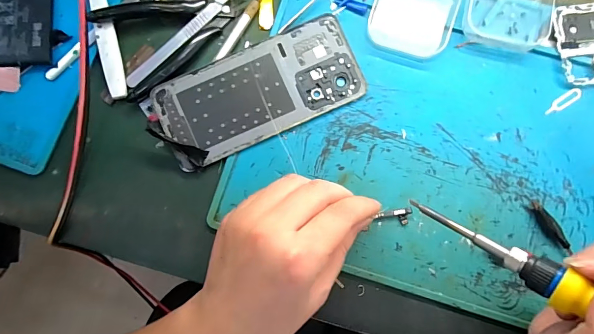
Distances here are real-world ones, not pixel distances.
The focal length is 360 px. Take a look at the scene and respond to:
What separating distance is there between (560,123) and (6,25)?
0.44 m

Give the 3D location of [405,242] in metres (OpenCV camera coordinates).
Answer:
(0.081, 0.056, 0.273)

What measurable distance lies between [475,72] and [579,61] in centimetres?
7.9

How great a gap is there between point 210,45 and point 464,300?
0.903 feet

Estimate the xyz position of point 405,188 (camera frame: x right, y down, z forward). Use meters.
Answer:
(0.083, 0.016, 0.279)

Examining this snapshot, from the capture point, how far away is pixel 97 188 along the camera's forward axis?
28.1cm

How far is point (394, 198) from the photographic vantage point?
27.7 cm

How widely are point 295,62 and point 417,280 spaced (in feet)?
0.62

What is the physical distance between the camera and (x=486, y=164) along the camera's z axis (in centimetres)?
28.1

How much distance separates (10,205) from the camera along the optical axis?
27.9 cm

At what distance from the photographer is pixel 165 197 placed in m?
0.28

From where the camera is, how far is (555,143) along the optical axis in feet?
0.93

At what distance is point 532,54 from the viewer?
287 millimetres

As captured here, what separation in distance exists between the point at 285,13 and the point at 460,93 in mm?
155

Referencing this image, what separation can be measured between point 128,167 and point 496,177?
0.28 metres

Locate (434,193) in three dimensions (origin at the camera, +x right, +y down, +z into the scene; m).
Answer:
(0.105, 0.020, 0.278)

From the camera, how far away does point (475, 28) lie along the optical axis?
11.35 inches

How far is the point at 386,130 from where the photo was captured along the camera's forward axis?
0.29m
